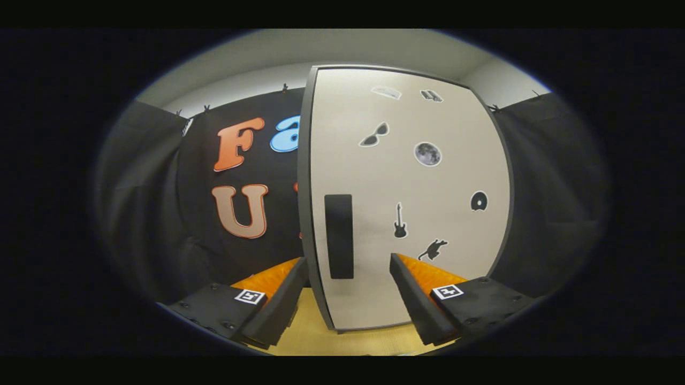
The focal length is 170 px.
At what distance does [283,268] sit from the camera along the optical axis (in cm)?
11.9

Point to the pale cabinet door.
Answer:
[411, 214]

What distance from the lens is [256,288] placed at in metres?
0.079

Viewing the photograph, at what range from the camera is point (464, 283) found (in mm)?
69

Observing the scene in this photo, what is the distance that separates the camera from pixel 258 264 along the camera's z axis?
0.478 m

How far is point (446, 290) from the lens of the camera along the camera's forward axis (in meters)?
0.067

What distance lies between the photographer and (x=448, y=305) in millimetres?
53

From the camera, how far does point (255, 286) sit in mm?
82

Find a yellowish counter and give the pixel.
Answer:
(305, 334)

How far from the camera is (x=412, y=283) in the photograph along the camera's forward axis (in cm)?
9.0
